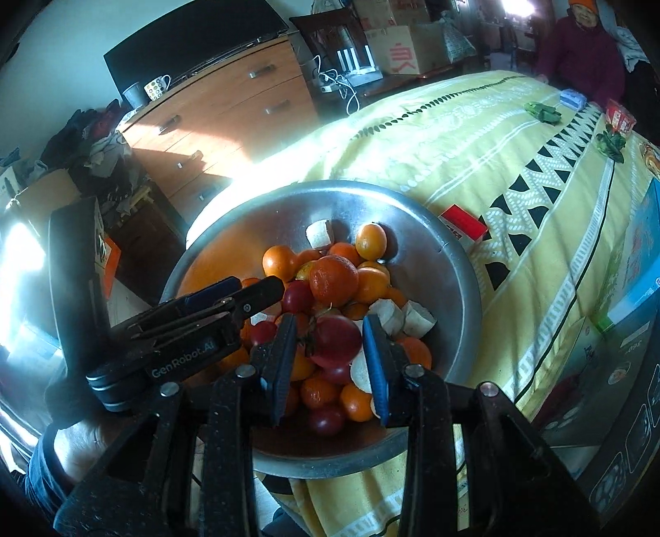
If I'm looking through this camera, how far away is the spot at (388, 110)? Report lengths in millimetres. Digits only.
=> 525
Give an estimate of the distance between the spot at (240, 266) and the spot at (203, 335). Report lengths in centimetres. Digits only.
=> 18.7
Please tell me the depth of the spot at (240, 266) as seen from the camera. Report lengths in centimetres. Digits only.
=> 28.1
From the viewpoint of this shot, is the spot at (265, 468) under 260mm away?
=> yep
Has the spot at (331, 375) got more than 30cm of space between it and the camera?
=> nope
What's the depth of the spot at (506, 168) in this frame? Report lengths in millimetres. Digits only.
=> 321
